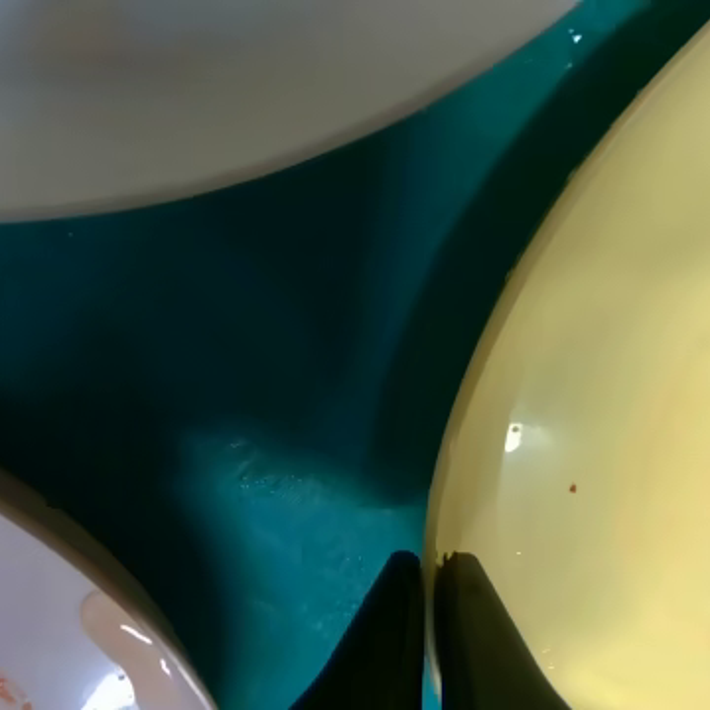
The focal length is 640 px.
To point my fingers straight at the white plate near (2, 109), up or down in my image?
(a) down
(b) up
b

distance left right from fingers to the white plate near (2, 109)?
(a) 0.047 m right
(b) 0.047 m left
b

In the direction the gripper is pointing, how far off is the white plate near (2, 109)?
0.005 m

